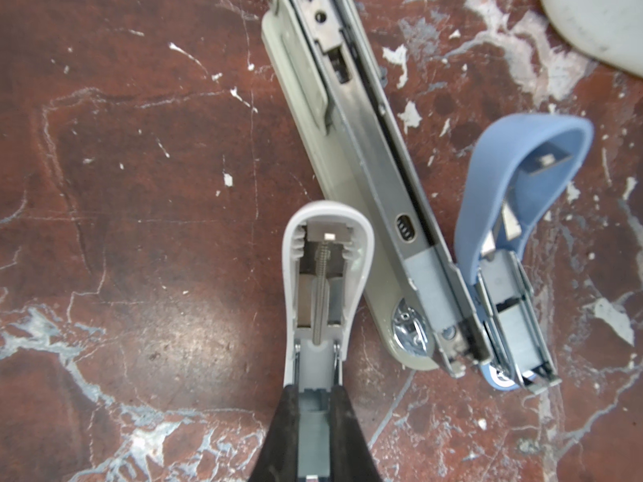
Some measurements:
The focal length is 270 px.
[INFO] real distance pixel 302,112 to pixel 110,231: 9 centimeters
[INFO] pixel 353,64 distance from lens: 9 centimeters
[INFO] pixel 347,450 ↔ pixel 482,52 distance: 15 centimeters
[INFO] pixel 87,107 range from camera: 11 centimeters
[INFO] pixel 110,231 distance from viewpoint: 11 centimeters
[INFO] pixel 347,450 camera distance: 6 centimeters
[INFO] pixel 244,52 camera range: 11 centimeters
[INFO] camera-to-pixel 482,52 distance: 12 centimeters
